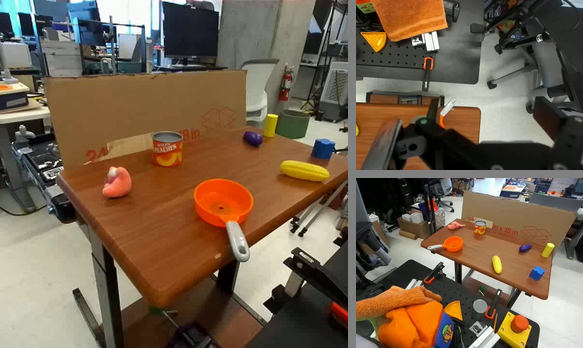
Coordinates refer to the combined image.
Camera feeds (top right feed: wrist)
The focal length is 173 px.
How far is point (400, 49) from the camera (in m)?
0.54
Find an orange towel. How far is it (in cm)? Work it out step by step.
Position in the image: (411, 19)
Edges: (379, 20), (446, 20)
Size in pixels = 446 - 379 = 67 px
Actual size ≈ 17.5 cm
Distance from the camera = focal length · actual size / size in pixels = 173 · 17.5 / 67 = 45.2 cm
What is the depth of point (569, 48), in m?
0.36
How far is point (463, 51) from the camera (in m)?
0.58
